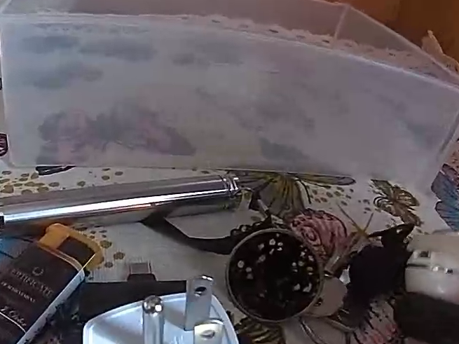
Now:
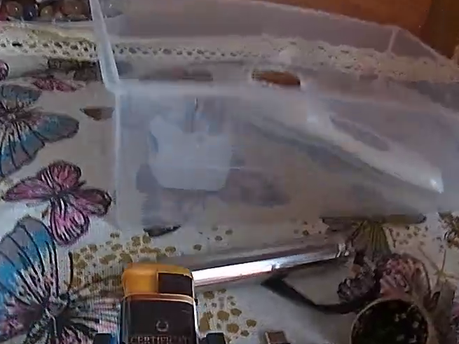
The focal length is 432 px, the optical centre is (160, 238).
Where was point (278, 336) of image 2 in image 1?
[142, 267]
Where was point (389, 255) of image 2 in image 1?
[301, 209]
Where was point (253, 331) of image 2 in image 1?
[118, 262]
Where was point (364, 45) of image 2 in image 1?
[311, 23]
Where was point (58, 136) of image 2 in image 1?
out of view
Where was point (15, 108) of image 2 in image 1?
out of view
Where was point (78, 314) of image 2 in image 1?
out of view
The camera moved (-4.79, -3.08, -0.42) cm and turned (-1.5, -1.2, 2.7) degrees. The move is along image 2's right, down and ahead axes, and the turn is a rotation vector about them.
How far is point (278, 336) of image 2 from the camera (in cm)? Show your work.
In image 1: (142, 267)
Lens distortion: too large to triangulate
Depth ≈ 15.9 cm
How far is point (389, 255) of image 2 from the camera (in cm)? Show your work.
In image 1: (301, 209)
Lens distortion: too large to triangulate
Depth ≈ 20.0 cm
